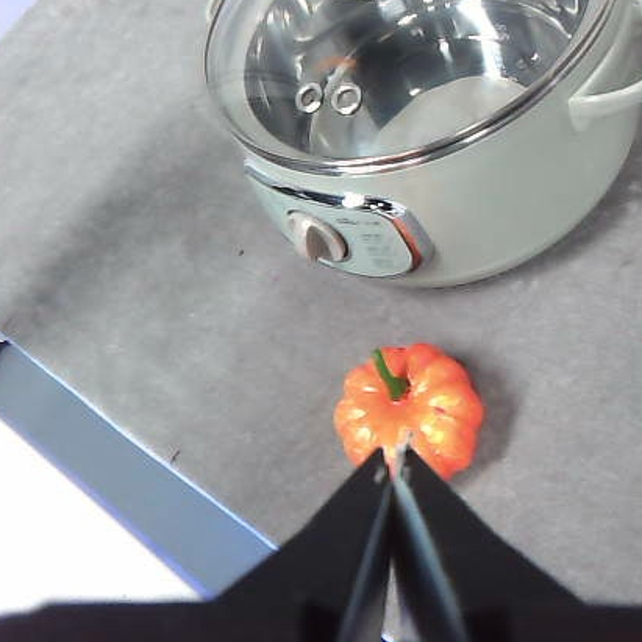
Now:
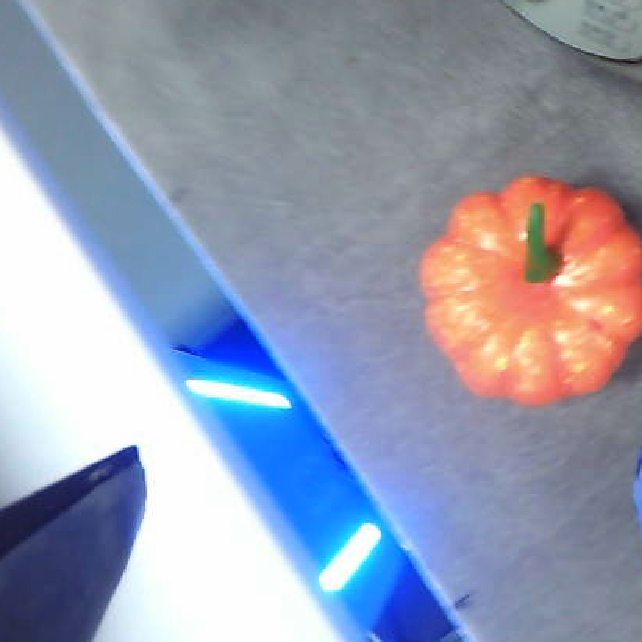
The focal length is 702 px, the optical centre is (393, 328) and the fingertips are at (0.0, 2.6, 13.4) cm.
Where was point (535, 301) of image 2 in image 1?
[401, 410]
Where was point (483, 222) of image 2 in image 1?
[358, 379]
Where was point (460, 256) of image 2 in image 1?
[350, 401]
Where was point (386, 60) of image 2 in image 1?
[292, 330]
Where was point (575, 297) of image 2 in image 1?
[422, 399]
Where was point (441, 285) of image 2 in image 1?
[345, 423]
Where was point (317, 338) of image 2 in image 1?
[288, 512]
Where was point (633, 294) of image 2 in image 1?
[456, 387]
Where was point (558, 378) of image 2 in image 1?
[430, 451]
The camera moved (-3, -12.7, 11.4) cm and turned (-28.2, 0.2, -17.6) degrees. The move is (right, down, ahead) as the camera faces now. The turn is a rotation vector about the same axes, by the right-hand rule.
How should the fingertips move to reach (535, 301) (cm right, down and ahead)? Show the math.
Same point in image 1: (401, 410)
Lens distortion: small
Corrected for the turn = (401, 410) rotated by (28.2, -0.2, 17.6) degrees = (428, 55)
Shift in y = 55 - 301 = -246 px
Pixels from centre = 55 - 328 = -273 px
Depth = (focal length * move down - pixels from centre * move ahead) / shift = (702 * (-12.7) - (-273) * 11.4) / (-246) = (-8915.4 - (-3112.2)) / (-246) = -5803.2 / (-246) = 23.6 cm
Right of the camera = (x - centre x) * depth / focal length = (535 - 393) * 23.6 / 702 = 4.8 cm
Down from the camera = (y - centre y) * depth / focal length = (301 - 328) * 23.6 / 702 = -0.9 cm
From the fingertips = (right, down, depth) - fingertips = (4.8, -0.9, 23.6) - (0.0, 2.6, 13.4) = (4.8, -3.5, 10.2) cm
Between the fingers? no
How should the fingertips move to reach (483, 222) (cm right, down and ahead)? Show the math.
Same point in image 1: (358, 379)
Lens distortion: small
Corrected for the turn = (358, 379) rotated by (28.2, -0.2, 17.6) degrees = (394, 5)
Shift in y = 5 - 222 = -217 px
Pixels from centre = 5 - 328 = -323 px
Depth = (focal length * move down - pixels from centre * move ahead) / shift = (702 * (-12.7) - (-323) * 11.4) / (-217) = (-8915.4 - (-3682.2)) / (-217) = -5233.2 / (-217) = 24.1 cm
Right of the camera = (x - centre x) * depth / focal length = (483 - 393) * 24.1 / 702 = 3.1 cm
Down from the camera = (y - centre y) * depth / focal length = (222 - 328) * 24.1 / 702 = -3.6 cm
From the fingertips = (right, down, depth) - fingertips = (3.1, -3.6, 24.1) - (0.0, 2.6, 13.4) = (3.1, -6.2, 10.7) cm
Between the fingers? no
